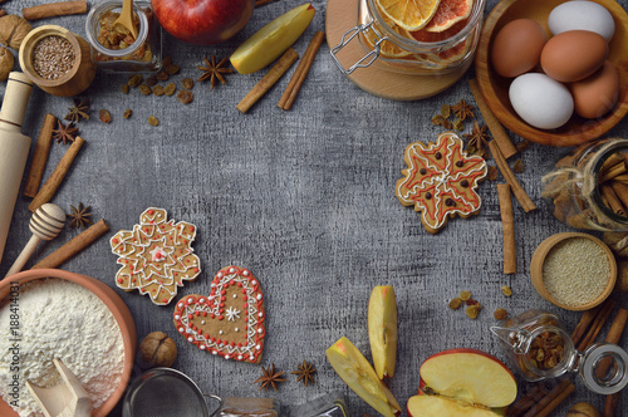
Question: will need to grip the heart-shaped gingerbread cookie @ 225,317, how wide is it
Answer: About 7.9 cm across.

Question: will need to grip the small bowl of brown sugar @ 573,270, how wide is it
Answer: About 7.3 cm across.

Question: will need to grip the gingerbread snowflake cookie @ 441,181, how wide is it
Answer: About 8.9 cm across.

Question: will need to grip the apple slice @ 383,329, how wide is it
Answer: About 2.3 cm across.

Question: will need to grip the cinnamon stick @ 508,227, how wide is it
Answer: About 1.1 cm across.

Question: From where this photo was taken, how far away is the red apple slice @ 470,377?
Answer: That's 56.6 cm.

